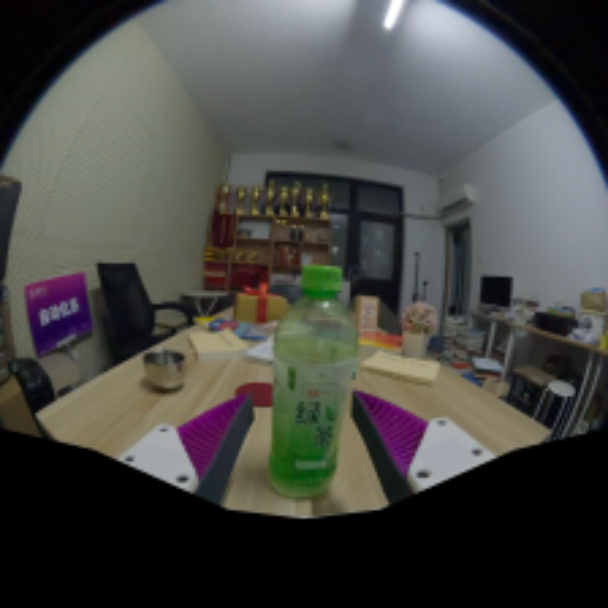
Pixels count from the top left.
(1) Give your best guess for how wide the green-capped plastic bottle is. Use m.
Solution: 0.044 m
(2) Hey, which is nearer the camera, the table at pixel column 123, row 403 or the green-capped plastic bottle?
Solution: the green-capped plastic bottle
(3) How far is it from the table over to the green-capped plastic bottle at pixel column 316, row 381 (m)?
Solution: 0.337 m
